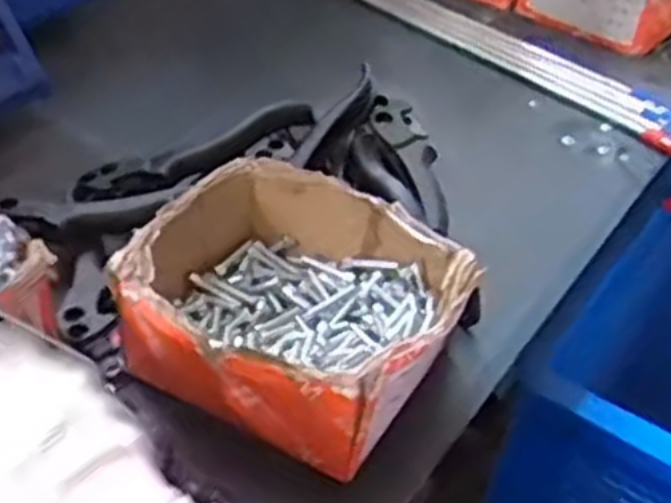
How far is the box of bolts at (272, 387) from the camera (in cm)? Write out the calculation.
Endpoints: (135, 231), (413, 392)
Actual size ≈ 17.9 cm
Apparent size = √((413 - 135)² + (392 - 231)²) = 321 px
Focal length ≈ 960 px
Depth = focal length · actual size / apparent size = 960 · 17.9 / 321 = 53.5 cm
